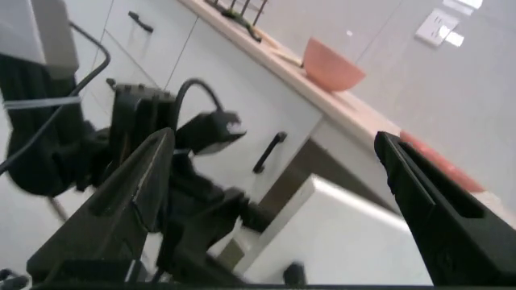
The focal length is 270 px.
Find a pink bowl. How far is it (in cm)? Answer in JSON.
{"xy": [332, 72], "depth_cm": 51.6}
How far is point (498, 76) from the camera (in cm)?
77.2
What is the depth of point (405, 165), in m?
0.101
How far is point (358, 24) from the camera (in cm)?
98.1
